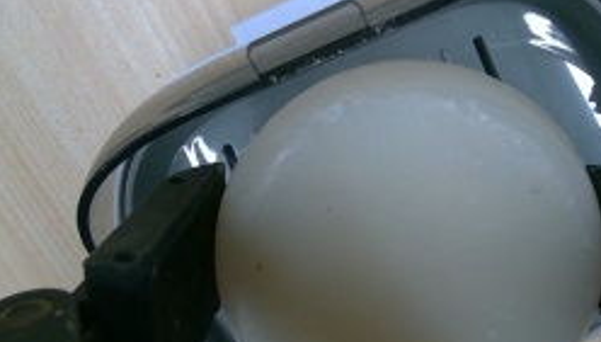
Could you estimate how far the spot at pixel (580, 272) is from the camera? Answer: It's about 7.9 centimetres away.
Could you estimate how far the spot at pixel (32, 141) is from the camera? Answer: It's about 16.9 centimetres away.
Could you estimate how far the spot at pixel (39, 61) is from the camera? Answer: It's about 16.3 centimetres away.
